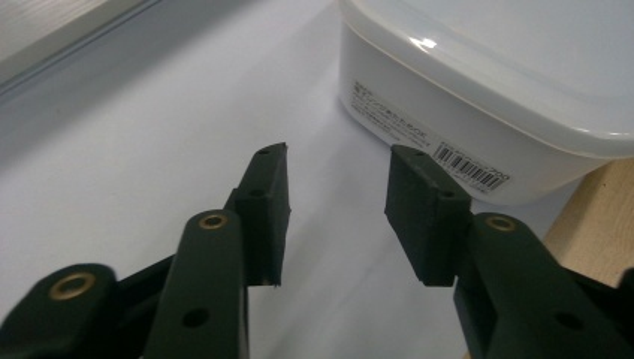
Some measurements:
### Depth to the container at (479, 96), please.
Roughly 9.6 cm.

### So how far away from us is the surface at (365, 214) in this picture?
Roughly 14.3 cm.

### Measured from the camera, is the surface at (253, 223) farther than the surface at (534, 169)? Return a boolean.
False

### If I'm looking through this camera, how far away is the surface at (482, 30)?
Roughly 10.1 cm.

